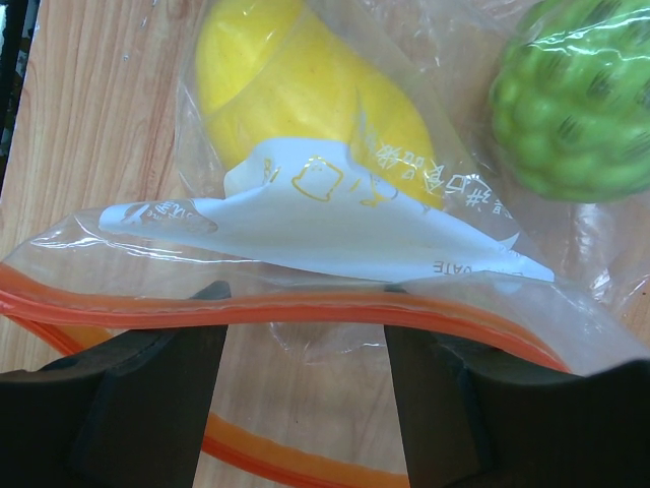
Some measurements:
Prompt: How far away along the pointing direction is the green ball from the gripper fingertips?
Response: about 29 millimeters

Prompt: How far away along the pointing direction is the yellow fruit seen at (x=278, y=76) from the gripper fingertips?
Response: about 32 millimeters

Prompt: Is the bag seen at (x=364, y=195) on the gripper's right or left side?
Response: right

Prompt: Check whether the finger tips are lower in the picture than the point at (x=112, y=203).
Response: yes

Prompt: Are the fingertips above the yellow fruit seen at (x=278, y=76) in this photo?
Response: no

